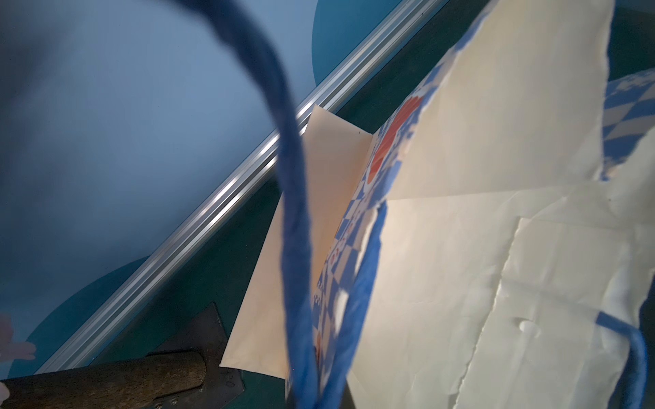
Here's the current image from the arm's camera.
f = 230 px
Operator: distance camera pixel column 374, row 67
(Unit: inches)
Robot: 16.2 inches
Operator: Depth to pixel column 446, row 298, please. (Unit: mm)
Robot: 174 millimeters
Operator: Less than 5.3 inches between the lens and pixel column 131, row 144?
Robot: Nope
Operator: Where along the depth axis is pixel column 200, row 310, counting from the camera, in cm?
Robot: 39.8 centimeters
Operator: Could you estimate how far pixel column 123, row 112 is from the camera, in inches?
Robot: 10.3 inches
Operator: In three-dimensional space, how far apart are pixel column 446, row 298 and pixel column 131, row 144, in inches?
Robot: 15.0 inches
